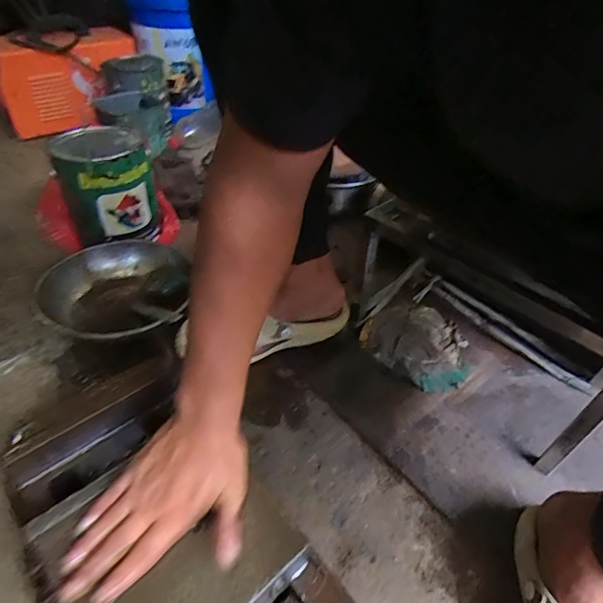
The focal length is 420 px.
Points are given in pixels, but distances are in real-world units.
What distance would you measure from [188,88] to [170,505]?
4.403 feet

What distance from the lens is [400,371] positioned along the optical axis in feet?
2.119

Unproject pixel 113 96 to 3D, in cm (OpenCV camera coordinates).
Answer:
(-49.6, -54.1, 111.3)

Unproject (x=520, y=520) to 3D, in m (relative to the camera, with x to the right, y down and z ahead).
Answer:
(0.247, 0.246, 0.474)

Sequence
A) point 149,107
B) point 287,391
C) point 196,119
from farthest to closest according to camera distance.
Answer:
1. point 196,119
2. point 149,107
3. point 287,391

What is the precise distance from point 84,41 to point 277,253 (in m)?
1.413

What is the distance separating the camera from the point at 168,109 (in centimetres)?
125.2

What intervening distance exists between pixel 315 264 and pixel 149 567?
0.392 meters

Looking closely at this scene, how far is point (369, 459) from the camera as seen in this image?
55.2 centimetres

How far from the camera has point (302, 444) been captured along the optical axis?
566 mm

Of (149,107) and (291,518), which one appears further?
(149,107)

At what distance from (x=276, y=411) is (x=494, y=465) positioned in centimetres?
29.9

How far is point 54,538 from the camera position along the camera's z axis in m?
0.360

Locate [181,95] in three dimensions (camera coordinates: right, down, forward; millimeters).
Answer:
(-383, -657, 1347)

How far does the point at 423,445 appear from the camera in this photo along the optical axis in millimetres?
560

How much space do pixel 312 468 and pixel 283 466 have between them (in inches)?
1.47

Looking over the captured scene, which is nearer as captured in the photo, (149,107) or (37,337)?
(37,337)

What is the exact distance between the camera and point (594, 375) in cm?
62.8

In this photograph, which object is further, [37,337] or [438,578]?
[37,337]

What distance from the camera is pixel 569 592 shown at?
37.0 centimetres

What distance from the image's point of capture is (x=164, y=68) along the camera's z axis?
4.163ft

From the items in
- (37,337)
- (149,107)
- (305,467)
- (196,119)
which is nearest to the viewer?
(305,467)

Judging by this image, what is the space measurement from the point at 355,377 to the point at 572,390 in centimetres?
33.0
